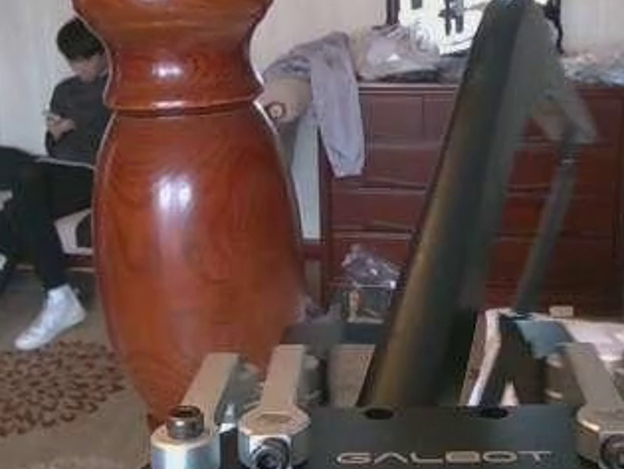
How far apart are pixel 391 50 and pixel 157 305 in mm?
2641

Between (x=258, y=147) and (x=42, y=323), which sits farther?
(x=42, y=323)

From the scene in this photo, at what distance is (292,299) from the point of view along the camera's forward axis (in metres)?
0.319

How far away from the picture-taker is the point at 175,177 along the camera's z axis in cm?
28.6

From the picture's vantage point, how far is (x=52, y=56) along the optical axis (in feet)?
11.529

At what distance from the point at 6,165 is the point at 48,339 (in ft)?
2.900

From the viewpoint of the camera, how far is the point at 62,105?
10.744 ft

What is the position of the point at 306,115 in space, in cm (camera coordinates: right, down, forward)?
(-1.7, -44.4, 288.2)

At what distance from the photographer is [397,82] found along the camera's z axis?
2831 millimetres

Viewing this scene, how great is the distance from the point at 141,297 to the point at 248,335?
42 millimetres

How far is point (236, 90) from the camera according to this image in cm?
29.4

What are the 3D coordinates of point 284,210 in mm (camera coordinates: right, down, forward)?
(-10, -10, 315)

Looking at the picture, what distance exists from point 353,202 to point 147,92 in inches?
106.70

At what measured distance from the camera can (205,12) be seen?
0.269 m

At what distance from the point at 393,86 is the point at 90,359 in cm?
141.9

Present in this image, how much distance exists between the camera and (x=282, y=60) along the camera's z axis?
2.927 m

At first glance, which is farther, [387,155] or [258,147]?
[387,155]

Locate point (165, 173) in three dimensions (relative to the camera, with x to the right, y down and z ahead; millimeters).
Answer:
(-52, -23, 286)

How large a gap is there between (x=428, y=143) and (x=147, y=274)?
2.616 m

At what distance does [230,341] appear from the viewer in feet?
0.988

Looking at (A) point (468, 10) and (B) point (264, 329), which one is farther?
(A) point (468, 10)
